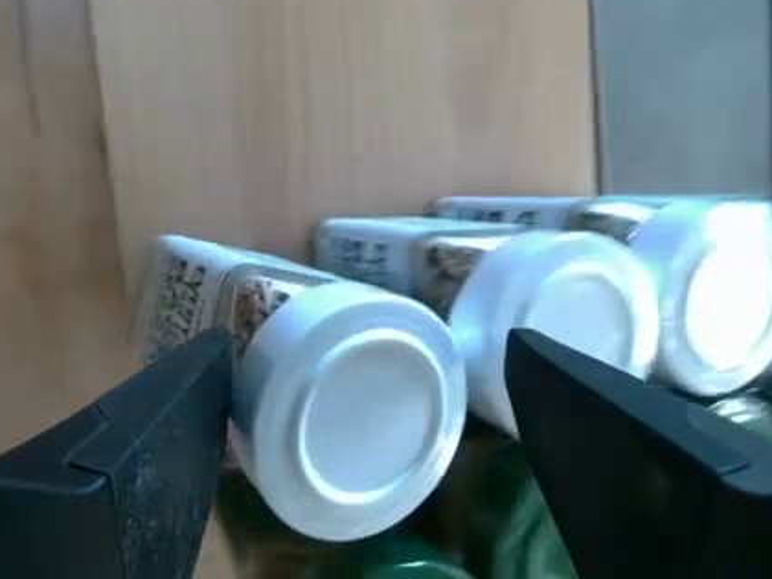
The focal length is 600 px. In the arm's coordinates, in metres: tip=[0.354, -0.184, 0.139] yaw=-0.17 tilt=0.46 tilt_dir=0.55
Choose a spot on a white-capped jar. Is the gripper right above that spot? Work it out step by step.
White-capped jar: pixel (348, 377)
Going straight down, the gripper lands at: (374, 352)
Offset right in the image ≈ -0.009 m
Offset up in the image ≈ -0.003 m
Image right, in the arm's axes = (cos(yaw), sin(yaw)) = (cos(-0.17), sin(-0.17)) = (0.986, -0.169)
Image up, in the arm's axes = (-sin(yaw), cos(yaw)) = (0.169, 0.986)
Move = offset right * image right + offset up * image up = -0.009 * (0.986, -0.169) + (-0.003) * (0.169, 0.986) = (-0.009, -0.001) m
Target = tip + move = (0.354, -0.184) + (-0.009, -0.001) = (0.345, -0.185) m
Length of the move = sqrt((-0.009)^2 + (-0.001)^2) = 0.009 m
Lined up (within 0.02 m)? 0.009 < 0.02, so yes
